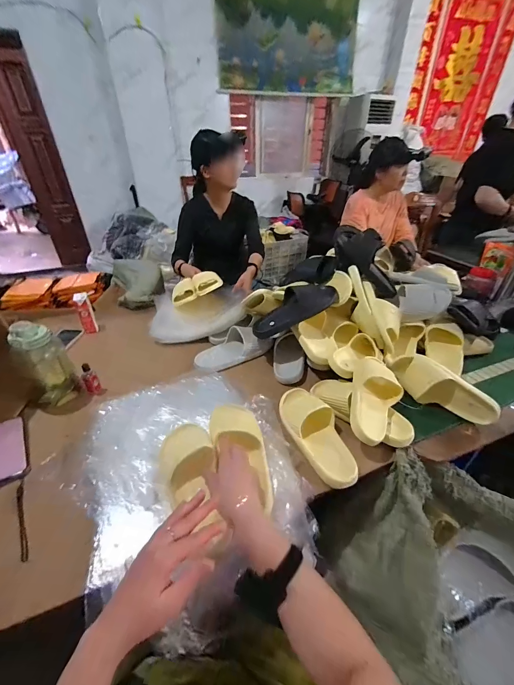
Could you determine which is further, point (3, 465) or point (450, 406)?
point (450, 406)

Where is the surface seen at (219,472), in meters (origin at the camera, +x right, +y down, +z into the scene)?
(-0.066, 0.230, 0.496)

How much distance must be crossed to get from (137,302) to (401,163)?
60.03 inches

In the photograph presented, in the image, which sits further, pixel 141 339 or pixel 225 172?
pixel 225 172

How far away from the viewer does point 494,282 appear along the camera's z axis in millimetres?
1279

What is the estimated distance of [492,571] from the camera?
596 millimetres

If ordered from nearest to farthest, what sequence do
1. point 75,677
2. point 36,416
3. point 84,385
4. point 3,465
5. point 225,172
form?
point 75,677 < point 3,465 < point 36,416 < point 84,385 < point 225,172

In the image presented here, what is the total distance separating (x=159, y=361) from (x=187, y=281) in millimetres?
381

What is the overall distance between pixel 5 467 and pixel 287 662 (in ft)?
2.009

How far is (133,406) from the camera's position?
0.691 meters

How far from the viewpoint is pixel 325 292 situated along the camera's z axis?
844 mm

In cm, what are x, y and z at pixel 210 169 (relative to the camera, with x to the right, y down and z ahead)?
(-21.7, -80.5, 130.6)

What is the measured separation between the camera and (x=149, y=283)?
1319 millimetres

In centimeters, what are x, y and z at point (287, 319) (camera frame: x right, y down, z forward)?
(9.1, -6.9, 82.7)

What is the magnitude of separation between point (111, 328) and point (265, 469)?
864 mm

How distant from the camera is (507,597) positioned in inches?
21.97

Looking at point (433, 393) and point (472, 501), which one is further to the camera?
point (433, 393)

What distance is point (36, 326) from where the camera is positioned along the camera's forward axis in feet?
2.123

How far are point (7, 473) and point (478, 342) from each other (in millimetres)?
1376

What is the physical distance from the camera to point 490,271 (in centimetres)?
128.7

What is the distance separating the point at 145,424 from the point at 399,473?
1.867 ft

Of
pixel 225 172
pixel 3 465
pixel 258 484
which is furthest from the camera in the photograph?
pixel 225 172

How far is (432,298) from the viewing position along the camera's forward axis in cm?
88.0
